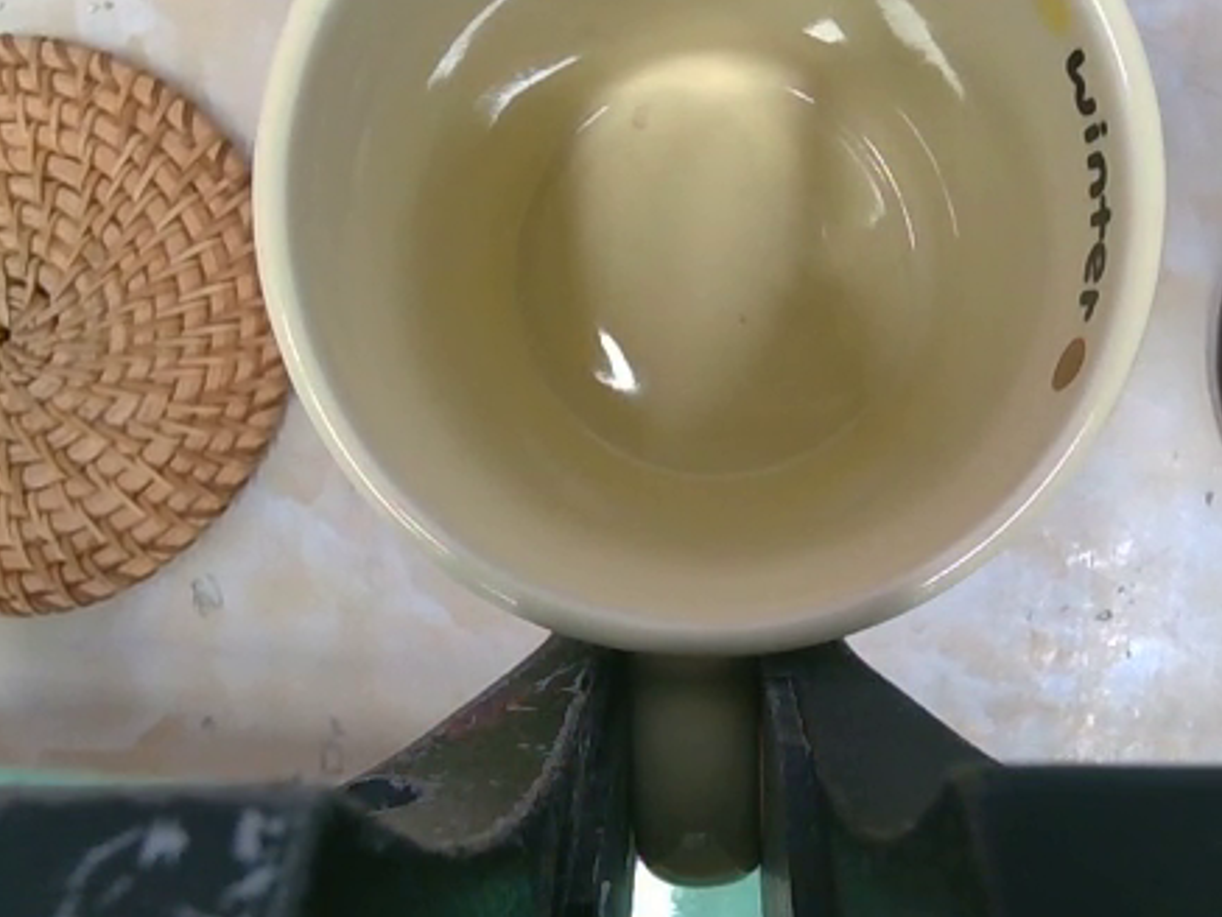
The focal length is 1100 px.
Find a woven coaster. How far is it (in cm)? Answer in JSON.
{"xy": [68, 387], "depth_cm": 20.2}
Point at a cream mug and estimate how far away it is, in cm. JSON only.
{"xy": [714, 157], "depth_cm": 13.7}
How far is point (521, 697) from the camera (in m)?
0.101
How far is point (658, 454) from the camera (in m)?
0.139
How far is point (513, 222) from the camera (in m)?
0.135
